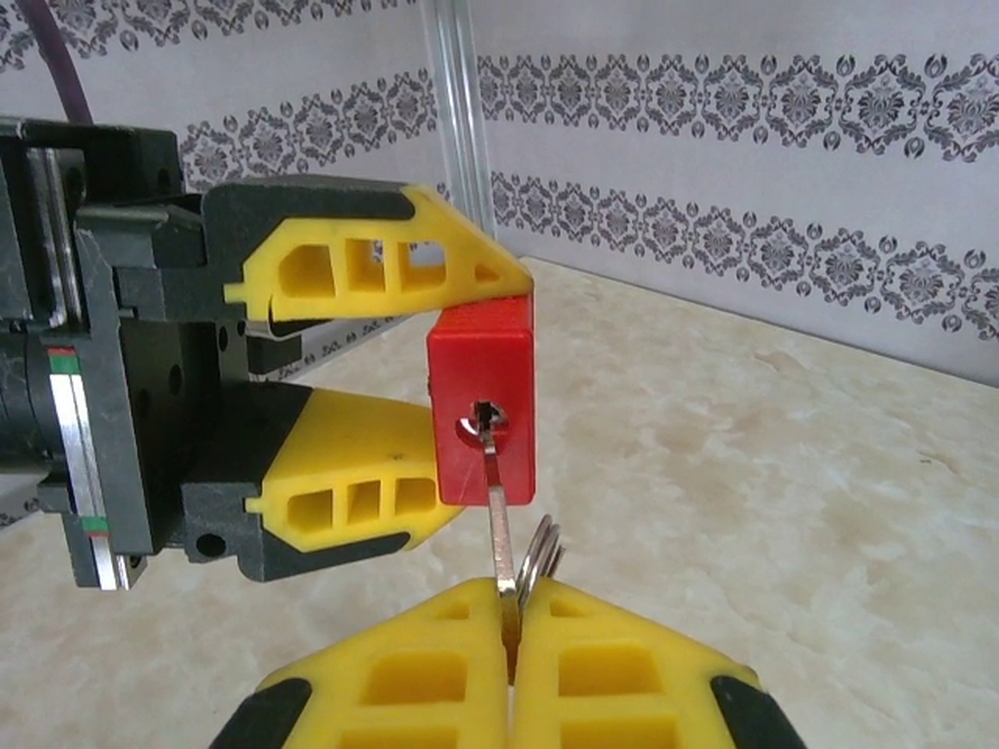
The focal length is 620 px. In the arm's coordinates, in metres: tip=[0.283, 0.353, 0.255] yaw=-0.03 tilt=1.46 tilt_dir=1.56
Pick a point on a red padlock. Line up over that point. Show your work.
Red padlock: at (479, 344)
Going straight down, the gripper lands at: (504, 612)
Gap right in the picture ≈ -0.001 m
Gap up in the picture ≈ 0.043 m
Picture right, in the arm's axes = (cos(yaw), sin(yaw)) = (cos(-0.03), sin(-0.03)) = (1.000, -0.030)
Picture up, in the arm's axes = (-sin(yaw), cos(yaw)) = (0.030, 1.000)
Move = gap right · picture right + gap up · picture up = -0.001 · (1.000, -0.030) + 0.043 · (0.030, 1.000) = (0.000, 0.043) m
Goal = tip + move = (0.283, 0.353) + (0.000, 0.043) = (0.283, 0.396) m
Distance to move = √(0.000² + 0.043²) = 0.043 m
Already lined up (within 0.02 m)? 0.043 ≥ 0.02, so no
